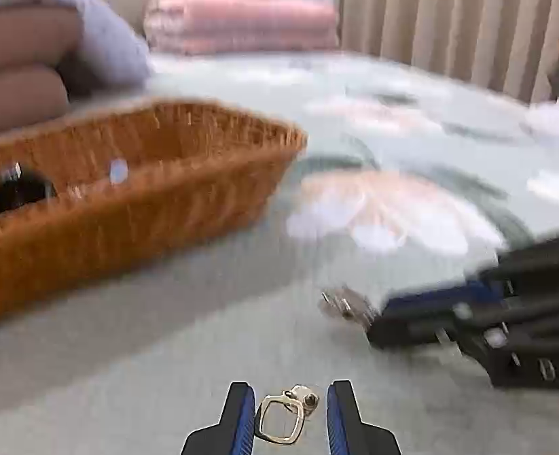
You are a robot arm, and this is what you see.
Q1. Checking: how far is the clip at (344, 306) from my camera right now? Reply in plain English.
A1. 0.220 m or so.

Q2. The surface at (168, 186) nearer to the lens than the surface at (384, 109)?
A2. Yes.

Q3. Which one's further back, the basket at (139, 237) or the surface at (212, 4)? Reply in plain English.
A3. My answer is the surface at (212, 4).

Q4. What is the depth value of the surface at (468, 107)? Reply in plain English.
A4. It's roughly 0.808 m from the lens.

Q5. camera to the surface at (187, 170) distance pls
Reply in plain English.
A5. That's 0.227 m.

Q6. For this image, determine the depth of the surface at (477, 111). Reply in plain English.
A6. I'd say 0.771 m.

